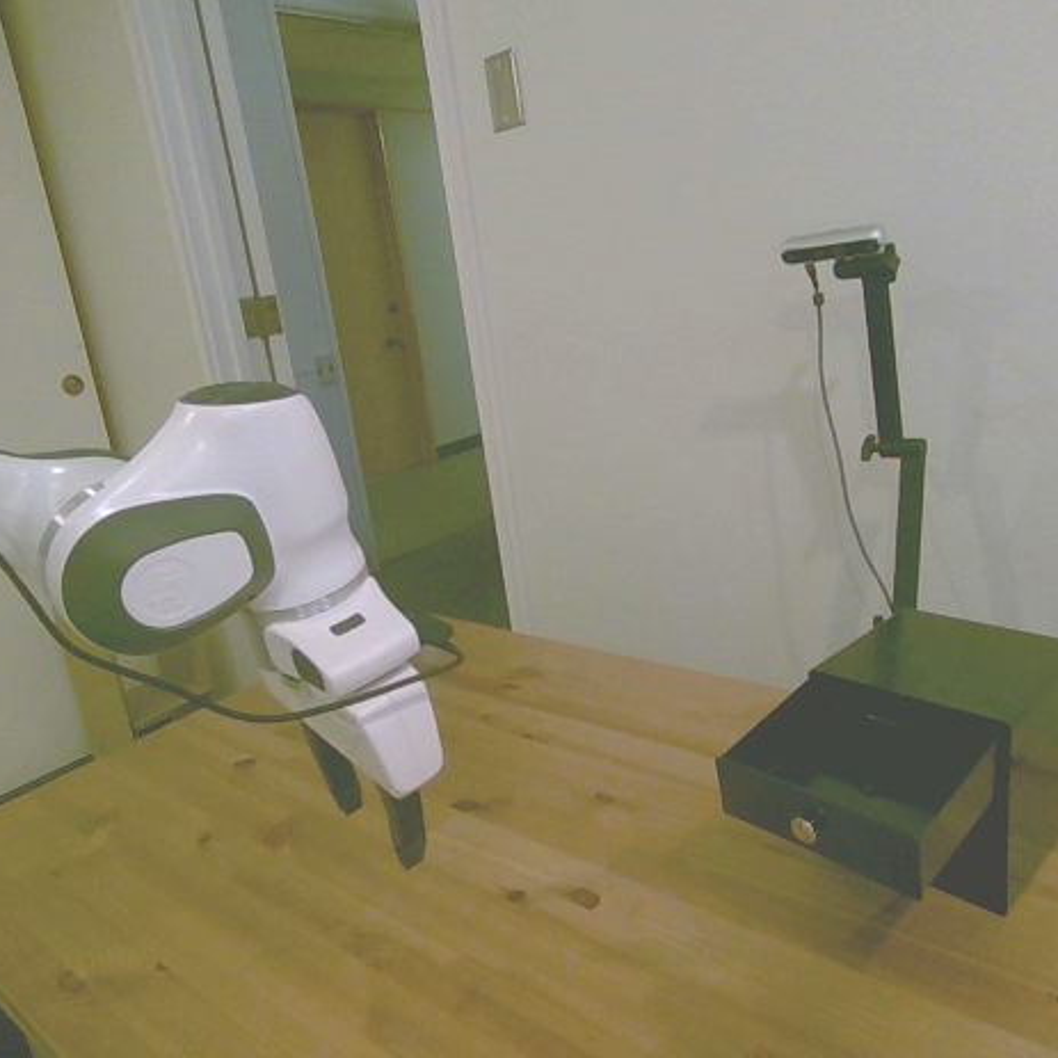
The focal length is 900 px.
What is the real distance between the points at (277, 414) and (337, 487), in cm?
6.1
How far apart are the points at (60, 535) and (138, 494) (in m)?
0.050
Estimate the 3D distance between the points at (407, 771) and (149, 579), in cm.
19.4
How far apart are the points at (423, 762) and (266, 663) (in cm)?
12.1
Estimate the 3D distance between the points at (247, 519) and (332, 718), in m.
0.168
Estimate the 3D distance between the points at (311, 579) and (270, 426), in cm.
9.8
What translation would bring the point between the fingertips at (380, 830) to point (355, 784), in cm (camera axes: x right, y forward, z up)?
-2.4, 2.5, 2.7
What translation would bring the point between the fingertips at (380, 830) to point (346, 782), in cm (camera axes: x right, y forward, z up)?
-3.0, 1.9, 3.1
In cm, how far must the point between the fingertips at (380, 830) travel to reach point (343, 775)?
5.1
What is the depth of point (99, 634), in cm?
48.1
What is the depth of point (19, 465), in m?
0.552
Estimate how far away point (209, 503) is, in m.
0.500
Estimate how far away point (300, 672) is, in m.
0.563
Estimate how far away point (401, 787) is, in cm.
56.2
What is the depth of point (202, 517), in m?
0.493
